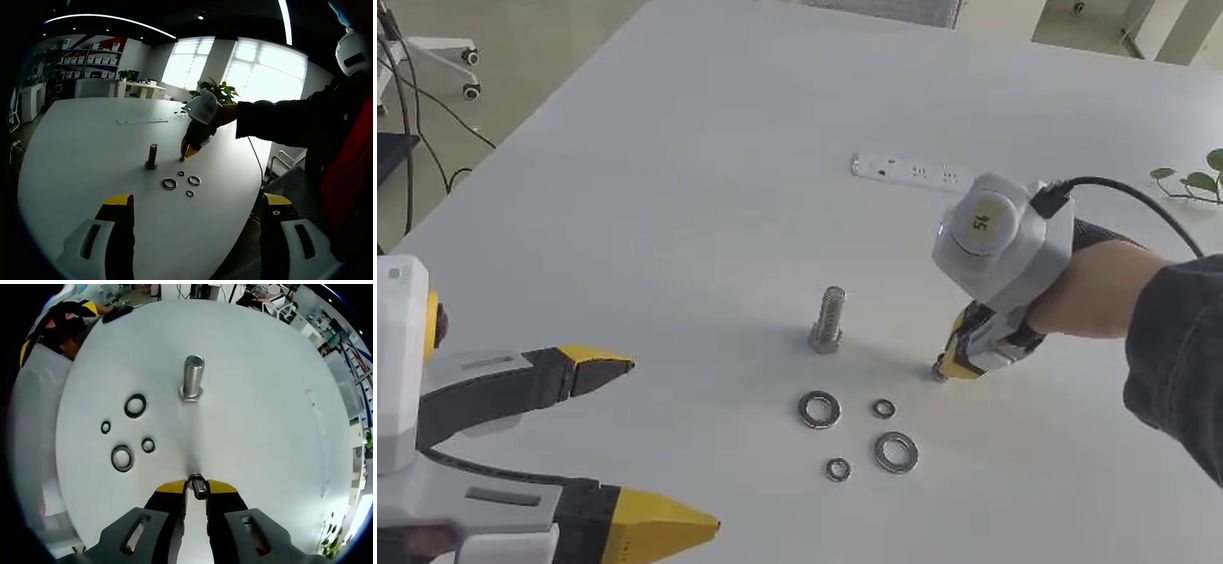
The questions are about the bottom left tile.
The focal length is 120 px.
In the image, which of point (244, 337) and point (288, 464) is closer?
point (288, 464)

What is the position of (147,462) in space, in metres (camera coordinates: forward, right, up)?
(0.138, -0.053, -0.043)

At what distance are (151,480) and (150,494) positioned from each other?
0.019 metres

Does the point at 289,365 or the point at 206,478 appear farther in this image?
the point at 289,365

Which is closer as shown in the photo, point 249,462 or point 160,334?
point 249,462

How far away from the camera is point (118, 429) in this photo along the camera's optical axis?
0.474ft

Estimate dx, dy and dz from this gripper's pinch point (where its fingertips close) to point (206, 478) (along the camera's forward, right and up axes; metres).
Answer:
(0.014, 0.014, 0.000)

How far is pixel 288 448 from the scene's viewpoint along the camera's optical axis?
15.8cm

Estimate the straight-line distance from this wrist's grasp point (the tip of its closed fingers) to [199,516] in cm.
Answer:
5.1

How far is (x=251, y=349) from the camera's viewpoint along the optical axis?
20.7cm

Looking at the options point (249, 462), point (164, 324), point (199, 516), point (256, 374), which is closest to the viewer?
point (199, 516)

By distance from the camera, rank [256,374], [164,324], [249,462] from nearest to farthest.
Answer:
[249,462]
[256,374]
[164,324]

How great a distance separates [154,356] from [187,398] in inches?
4.13

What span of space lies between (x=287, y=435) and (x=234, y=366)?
0.151m

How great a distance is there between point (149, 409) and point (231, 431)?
0.112 metres

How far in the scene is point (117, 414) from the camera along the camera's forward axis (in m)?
0.149

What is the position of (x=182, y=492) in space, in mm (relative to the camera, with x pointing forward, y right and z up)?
(82, -7, -49)

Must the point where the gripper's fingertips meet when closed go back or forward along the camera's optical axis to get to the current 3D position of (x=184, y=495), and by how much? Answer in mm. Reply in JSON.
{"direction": "back", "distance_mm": 45}

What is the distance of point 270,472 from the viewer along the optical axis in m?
0.146

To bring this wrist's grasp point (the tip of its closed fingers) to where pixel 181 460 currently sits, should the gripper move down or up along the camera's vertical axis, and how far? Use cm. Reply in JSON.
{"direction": "up", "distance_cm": 2.2}

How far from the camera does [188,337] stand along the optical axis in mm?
197

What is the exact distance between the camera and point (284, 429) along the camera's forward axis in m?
0.166

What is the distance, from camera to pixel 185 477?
0.138 m

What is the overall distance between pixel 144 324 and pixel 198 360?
24.6 cm

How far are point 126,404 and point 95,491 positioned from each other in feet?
0.450

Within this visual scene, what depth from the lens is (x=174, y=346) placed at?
187mm

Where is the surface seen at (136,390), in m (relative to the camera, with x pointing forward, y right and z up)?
(0.160, -0.079, 0.052)
